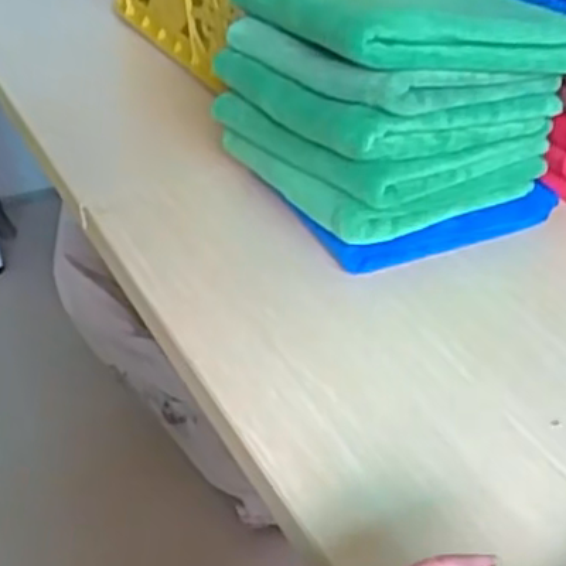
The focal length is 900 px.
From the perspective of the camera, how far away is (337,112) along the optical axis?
56.1 cm

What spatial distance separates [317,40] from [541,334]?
8.93 inches

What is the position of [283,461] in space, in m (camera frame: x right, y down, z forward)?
(0.000, 0.092, 0.459)

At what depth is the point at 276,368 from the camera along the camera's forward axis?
52.0cm

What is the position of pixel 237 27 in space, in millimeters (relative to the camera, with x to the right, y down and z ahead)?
(-29, -169, 632)

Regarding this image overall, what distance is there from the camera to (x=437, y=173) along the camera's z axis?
1.914ft

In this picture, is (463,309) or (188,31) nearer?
(463,309)

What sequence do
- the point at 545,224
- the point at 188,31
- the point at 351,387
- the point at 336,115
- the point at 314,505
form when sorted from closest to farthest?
the point at 314,505, the point at 351,387, the point at 336,115, the point at 545,224, the point at 188,31

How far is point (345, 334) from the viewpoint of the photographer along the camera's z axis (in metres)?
0.555

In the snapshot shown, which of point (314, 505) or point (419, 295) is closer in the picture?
point (314, 505)

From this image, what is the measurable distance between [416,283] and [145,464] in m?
1.890

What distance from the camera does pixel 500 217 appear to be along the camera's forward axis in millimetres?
634

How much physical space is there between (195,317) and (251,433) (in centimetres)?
12.4

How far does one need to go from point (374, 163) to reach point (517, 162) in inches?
5.13

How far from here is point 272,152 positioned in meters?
0.639

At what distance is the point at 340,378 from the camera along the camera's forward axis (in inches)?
20.31

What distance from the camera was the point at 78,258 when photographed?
65.45 inches

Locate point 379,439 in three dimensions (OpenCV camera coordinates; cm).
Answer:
(5.1, 8.2, 46.8)

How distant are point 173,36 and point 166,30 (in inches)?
0.76

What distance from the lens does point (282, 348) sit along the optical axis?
1.763ft

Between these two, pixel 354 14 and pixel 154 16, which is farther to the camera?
pixel 154 16

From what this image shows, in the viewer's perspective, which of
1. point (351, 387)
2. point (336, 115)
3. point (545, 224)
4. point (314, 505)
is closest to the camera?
point (314, 505)

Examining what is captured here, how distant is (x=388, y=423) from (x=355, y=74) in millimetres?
207
